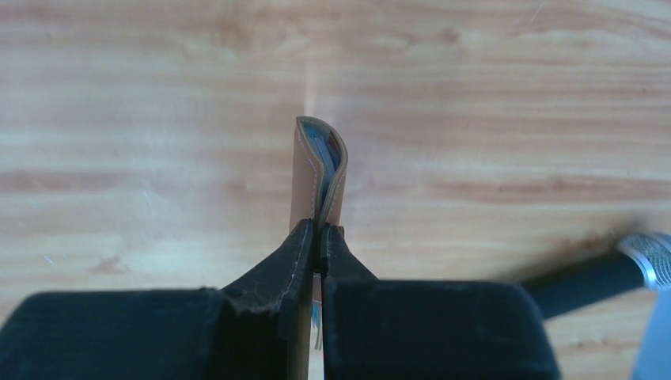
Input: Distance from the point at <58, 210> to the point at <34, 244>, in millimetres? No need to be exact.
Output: About 31 mm, straight-line.
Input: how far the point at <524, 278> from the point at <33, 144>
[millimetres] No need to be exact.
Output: 395 mm or so.
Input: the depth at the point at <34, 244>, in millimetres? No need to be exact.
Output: Roughly 230 mm from the viewpoint.
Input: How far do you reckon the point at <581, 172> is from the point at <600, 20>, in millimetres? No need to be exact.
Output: I get 119 mm.
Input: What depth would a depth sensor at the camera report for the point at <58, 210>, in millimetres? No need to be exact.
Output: Looks like 226 mm.
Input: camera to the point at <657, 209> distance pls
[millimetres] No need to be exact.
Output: Around 314 mm.
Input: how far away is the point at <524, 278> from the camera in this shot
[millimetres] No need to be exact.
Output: Roughly 311 mm from the viewpoint.
